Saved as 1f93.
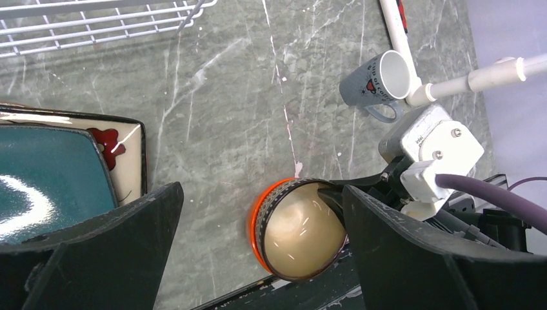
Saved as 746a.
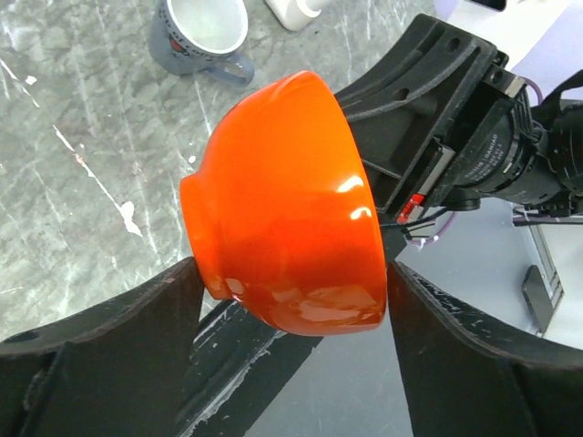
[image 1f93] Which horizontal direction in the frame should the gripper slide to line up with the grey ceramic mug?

right

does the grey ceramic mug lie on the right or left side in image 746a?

left

